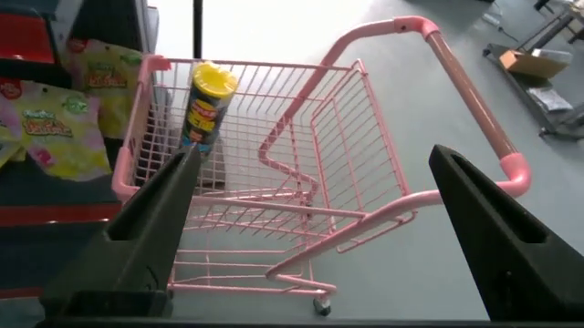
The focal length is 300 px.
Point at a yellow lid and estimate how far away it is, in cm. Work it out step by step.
Location: (213, 78)
Edges: (193, 69), (233, 91)
Span in the image = √((233 − 193)² + (91 − 69)²) = 46 px
True span ≈ 6.7 cm
Depth = focal length × true span / span in the image = 300 × 6.7 / 46 = 43.7 cm
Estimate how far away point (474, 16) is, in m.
3.088
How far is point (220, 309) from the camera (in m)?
1.021
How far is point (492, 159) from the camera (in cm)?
189.9
